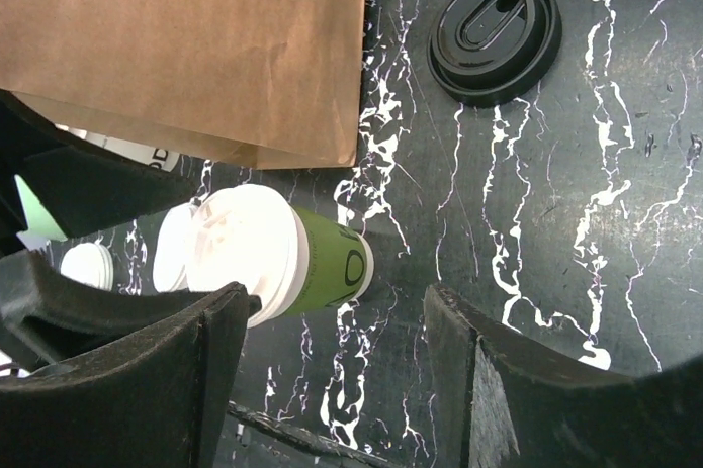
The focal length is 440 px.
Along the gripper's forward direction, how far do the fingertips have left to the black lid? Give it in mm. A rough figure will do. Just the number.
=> 203
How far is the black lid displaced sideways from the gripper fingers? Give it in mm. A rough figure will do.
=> right 101
